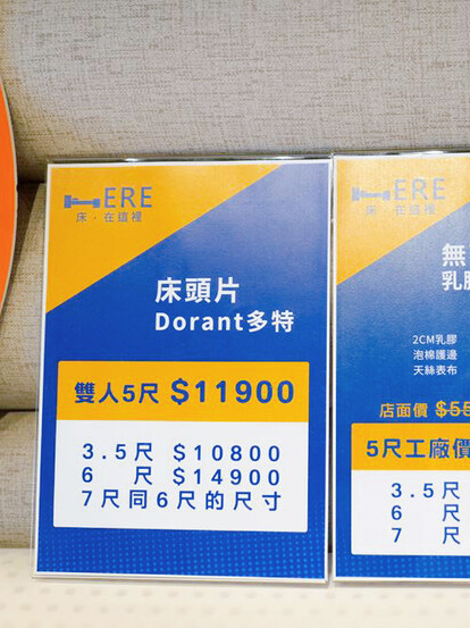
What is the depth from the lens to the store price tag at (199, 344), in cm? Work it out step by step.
Opposite edges: (180, 161), (180, 578)
True size across the line of sight ≈ 30.1 cm
Apparent size = 578 - 161 = 417 px
Focal length ≈ 1070 px
Distance = focal length × true size / apparent size = 1070 × 30.1 / 417 = 77.2 cm
